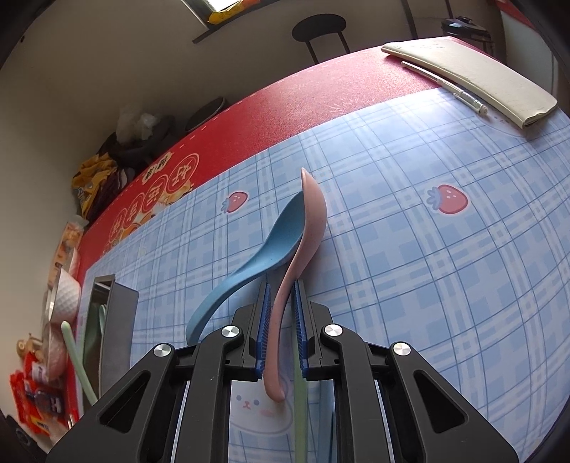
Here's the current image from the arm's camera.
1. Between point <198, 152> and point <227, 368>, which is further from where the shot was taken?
Point <198, 152>
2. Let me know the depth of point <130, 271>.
0.254 m
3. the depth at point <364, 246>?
0.130 m
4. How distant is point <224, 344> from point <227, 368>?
0.009 m
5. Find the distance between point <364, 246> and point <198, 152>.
0.294 m
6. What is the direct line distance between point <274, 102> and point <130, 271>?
0.318 m
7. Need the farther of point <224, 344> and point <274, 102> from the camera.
Point <274, 102>
